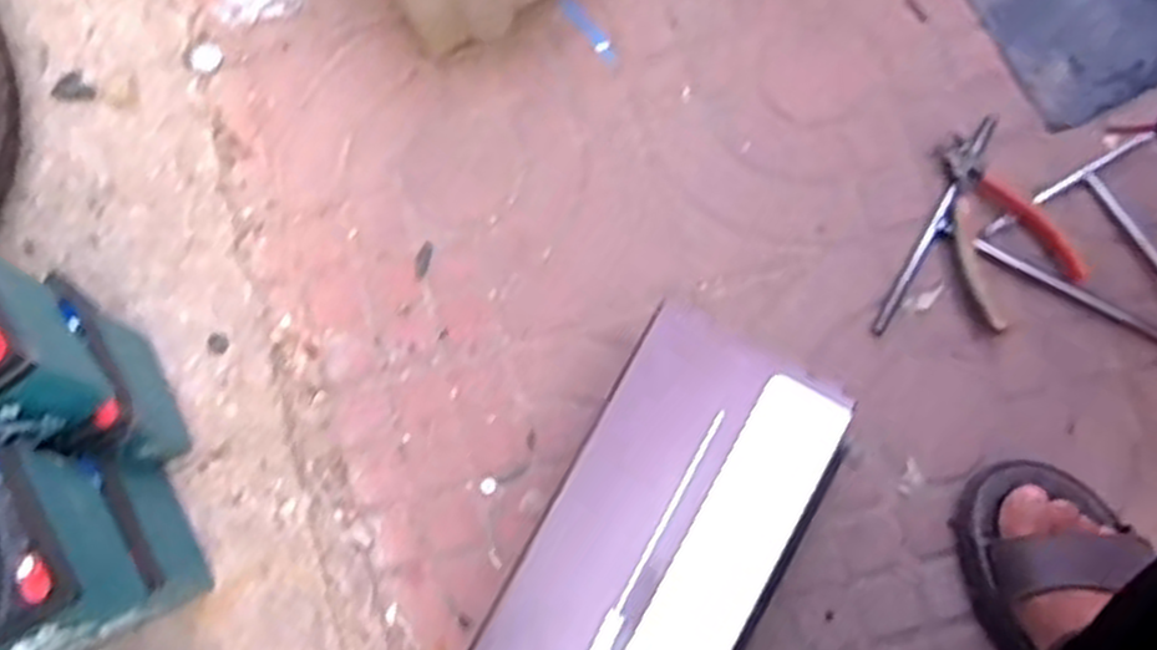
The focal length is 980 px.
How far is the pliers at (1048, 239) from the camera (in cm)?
73.7
